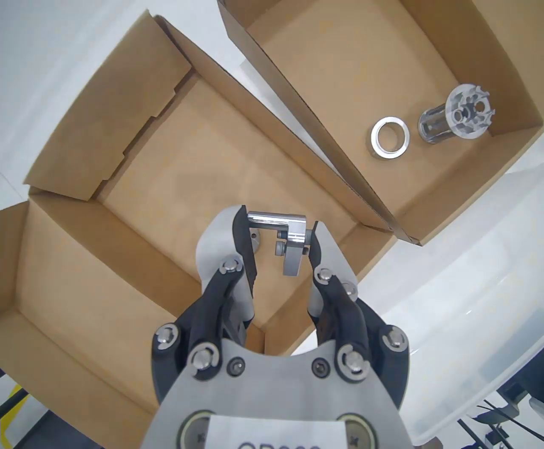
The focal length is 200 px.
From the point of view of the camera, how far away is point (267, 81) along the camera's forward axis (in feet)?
0.742

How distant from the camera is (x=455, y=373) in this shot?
32.9 centimetres

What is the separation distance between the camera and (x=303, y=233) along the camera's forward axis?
5.05 inches

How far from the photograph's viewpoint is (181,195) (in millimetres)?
248

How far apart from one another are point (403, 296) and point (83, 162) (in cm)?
43.2

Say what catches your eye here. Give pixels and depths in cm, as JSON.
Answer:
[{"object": "clamp block", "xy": [293, 243], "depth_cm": 12.9}]

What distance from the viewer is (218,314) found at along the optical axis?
0.075 meters

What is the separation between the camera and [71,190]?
210mm

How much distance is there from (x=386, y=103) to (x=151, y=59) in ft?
0.842

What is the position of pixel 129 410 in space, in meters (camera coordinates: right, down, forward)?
(-0.209, 0.274, 0.278)

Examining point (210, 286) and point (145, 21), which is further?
point (145, 21)

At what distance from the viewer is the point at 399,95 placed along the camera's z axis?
232mm

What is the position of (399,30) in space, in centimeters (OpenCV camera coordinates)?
(15.4, -23.1, 21.8)

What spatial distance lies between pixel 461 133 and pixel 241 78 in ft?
0.803

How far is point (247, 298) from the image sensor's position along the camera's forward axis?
0.320 ft

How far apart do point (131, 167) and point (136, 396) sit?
32.6 centimetres

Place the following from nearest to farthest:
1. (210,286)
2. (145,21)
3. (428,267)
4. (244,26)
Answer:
(210,286) < (145,21) < (244,26) < (428,267)

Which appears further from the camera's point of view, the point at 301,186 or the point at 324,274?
the point at 301,186
